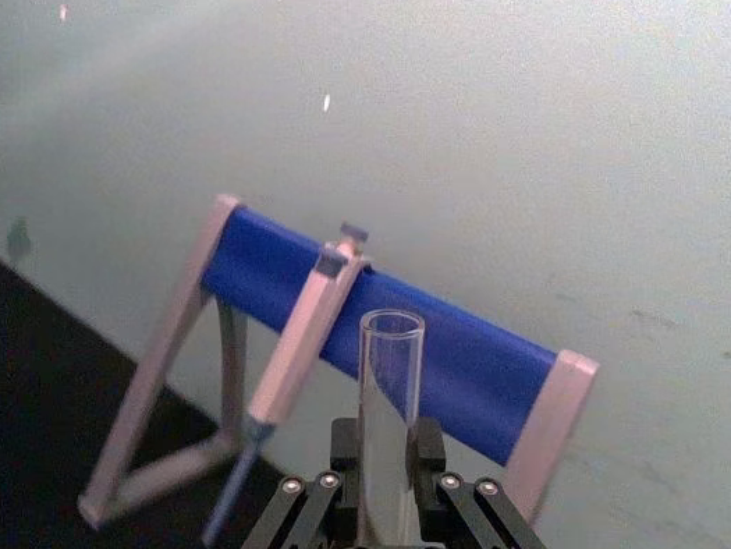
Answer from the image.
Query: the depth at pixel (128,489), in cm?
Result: 46.5 cm
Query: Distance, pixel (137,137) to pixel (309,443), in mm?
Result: 400 mm
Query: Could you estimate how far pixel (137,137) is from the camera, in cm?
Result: 63.3 cm
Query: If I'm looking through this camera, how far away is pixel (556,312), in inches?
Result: 16.0 in
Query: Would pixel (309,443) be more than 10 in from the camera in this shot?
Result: yes
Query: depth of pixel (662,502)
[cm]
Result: 38.4 cm
